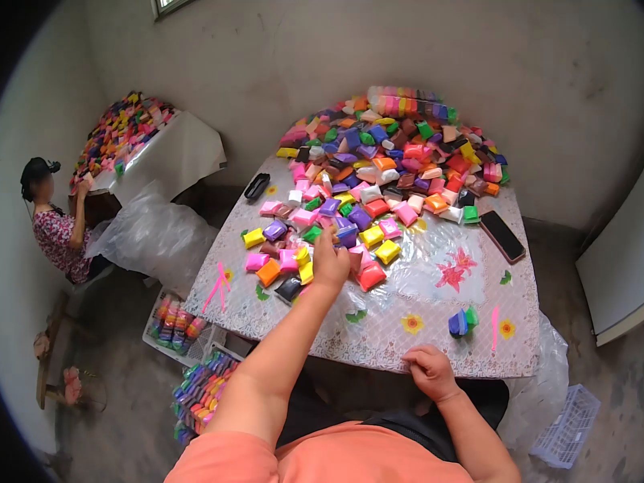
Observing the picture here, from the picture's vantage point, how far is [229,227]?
0.746 m

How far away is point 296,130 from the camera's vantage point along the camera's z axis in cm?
94.5

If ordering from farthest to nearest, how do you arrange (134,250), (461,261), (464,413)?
1. (134,250)
2. (461,261)
3. (464,413)

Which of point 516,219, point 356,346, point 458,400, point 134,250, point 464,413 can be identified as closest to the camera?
point 464,413

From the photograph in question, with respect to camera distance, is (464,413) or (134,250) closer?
(464,413)

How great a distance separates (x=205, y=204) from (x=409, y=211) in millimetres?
1395

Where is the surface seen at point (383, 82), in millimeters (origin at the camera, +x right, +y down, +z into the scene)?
(234, -650, 838)

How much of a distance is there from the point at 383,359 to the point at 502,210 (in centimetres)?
58.4

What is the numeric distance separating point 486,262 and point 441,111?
0.476 m

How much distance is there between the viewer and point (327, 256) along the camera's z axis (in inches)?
18.03

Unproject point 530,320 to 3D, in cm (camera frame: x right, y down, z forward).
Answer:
(50.5, 19.6, 42.4)

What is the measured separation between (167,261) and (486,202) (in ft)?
4.412

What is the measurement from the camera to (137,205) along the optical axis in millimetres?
904

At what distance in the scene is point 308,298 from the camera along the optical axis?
396 mm

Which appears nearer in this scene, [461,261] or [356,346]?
[356,346]

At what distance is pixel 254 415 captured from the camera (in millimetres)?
227

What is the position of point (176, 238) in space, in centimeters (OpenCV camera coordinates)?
(-73.1, -2.0, 109.5)

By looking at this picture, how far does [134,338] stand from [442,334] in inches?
75.98

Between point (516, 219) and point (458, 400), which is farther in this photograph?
point (516, 219)

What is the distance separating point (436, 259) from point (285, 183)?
53.6 cm

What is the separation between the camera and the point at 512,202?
0.648 m

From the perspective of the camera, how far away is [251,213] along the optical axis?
76.4 cm

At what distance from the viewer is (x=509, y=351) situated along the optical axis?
40.1 cm
